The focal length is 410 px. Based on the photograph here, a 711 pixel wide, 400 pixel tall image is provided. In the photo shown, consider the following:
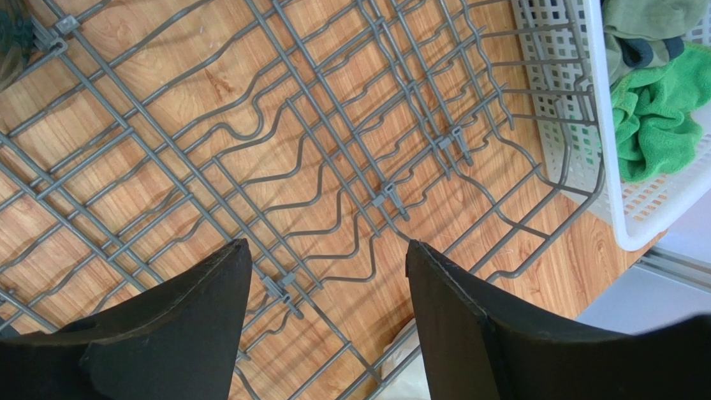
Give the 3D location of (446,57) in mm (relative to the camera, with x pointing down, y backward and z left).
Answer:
(-124, -362, -78)

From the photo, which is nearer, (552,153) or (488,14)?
(488,14)

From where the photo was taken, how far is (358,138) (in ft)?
1.114

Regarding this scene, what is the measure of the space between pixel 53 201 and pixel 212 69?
13.6 centimetres

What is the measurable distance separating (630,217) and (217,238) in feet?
1.348

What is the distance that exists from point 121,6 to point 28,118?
89mm

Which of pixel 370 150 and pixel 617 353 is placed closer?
pixel 617 353

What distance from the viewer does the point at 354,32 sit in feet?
1.066

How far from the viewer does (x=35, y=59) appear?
0.229 metres

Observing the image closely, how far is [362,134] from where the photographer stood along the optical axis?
13.56 inches

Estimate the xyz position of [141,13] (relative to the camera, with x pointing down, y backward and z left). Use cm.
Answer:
(-11.8, -25.1, 13.6)

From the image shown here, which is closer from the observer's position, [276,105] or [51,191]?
[51,191]

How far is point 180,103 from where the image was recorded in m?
0.276

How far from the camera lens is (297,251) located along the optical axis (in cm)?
35.1

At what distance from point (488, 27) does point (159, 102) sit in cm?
29.1

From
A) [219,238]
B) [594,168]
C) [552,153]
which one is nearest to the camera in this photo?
[219,238]

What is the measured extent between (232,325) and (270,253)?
21.2 centimetres

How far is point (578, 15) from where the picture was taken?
0.985 feet

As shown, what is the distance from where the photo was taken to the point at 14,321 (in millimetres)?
258

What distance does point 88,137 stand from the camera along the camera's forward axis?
0.254 meters

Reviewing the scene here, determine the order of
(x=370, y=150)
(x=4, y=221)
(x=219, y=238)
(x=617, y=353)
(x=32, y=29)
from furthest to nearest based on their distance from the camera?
(x=370, y=150), (x=219, y=238), (x=4, y=221), (x=32, y=29), (x=617, y=353)

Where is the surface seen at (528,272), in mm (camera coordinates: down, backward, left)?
(90, -523, -215)

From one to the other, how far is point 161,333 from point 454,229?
1.285 ft
